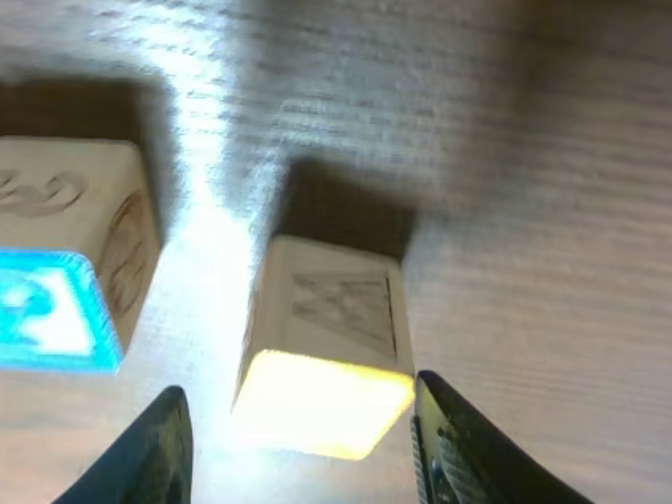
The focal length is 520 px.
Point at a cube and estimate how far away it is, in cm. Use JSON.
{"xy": [326, 369], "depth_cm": 9.0}
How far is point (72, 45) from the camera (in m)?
0.086
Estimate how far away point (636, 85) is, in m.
0.083
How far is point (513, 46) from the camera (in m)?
0.081
